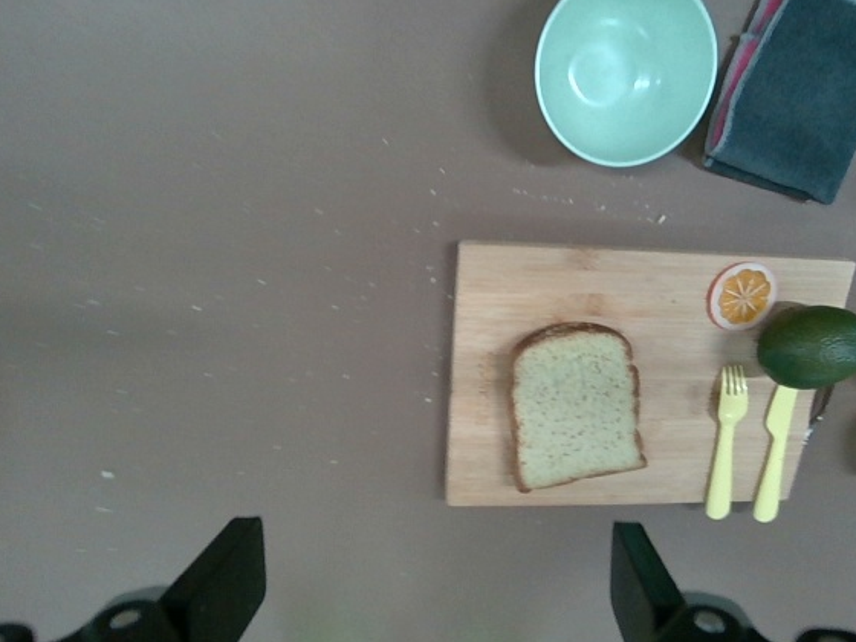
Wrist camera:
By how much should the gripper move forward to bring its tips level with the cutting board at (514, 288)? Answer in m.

Only counting the approach direction, the cutting board at (514, 288) is forward of the fingertip plane by 0.306 meters.

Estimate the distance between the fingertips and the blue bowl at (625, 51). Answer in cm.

Straight-line range from the fingertips to the blue bowl at (625, 51): 36.5 centimeters.

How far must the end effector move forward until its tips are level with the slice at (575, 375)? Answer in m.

The approach-axis offset between the TCP and the slice at (575, 375) is 0.312 meters.

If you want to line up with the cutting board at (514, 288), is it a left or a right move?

Compared with the jaws, the cutting board at (514, 288) is off to the right.

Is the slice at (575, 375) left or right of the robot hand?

The slice at (575, 375) is positioned to the gripper's right.

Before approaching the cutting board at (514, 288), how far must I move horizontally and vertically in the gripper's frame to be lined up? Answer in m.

To center the cutting board at (514, 288) on the tool axis, the gripper moves 0.039 meters to the right and 0.050 meters up.

